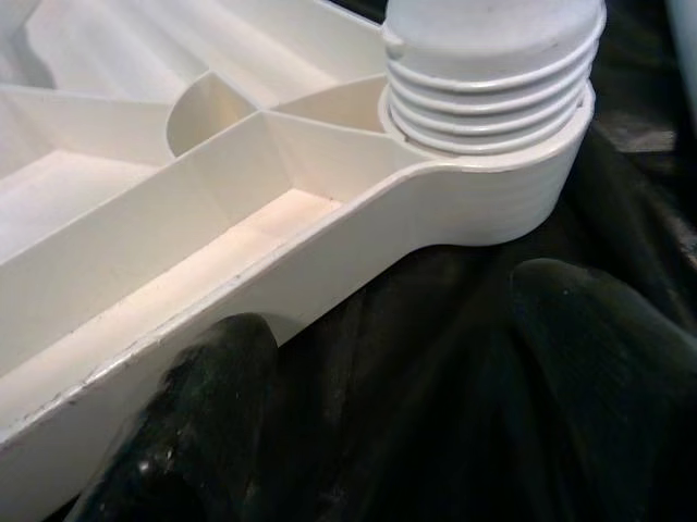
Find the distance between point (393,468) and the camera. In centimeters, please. about 9.7 cm
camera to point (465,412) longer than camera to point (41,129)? no
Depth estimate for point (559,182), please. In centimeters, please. about 11.8 cm
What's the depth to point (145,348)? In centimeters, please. about 8.3 cm
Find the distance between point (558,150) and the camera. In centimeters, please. about 10.3 cm
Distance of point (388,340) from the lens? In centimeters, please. about 11.8 cm
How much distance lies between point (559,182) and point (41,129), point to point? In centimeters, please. about 21.2 cm
